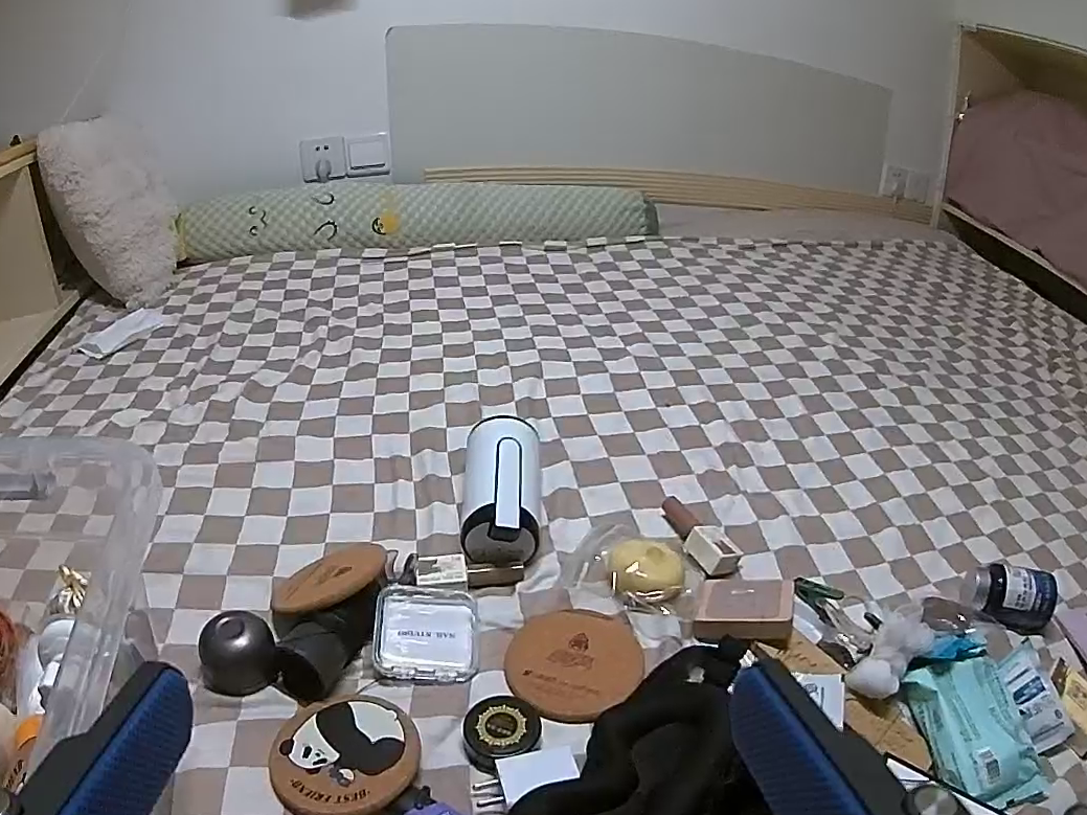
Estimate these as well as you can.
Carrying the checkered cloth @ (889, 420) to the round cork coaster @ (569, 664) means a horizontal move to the left in the frame.
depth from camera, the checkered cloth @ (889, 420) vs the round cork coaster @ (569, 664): farther
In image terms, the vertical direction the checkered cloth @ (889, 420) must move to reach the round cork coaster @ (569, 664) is down.
